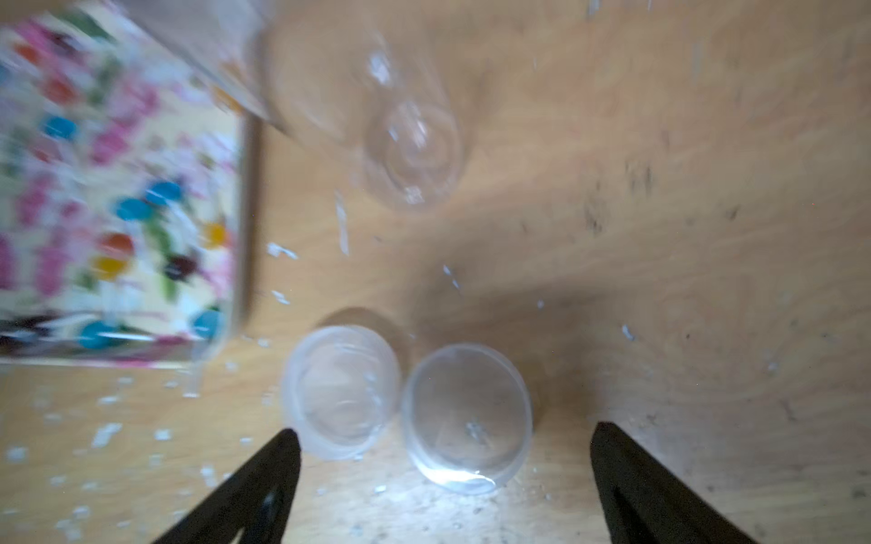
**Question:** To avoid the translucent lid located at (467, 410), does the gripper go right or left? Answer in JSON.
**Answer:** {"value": "left"}

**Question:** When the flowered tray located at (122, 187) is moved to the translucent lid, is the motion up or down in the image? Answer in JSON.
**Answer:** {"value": "down"}

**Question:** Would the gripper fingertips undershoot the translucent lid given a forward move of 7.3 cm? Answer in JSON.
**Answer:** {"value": false}

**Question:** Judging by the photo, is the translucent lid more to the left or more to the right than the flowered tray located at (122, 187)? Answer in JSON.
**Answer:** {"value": "right"}

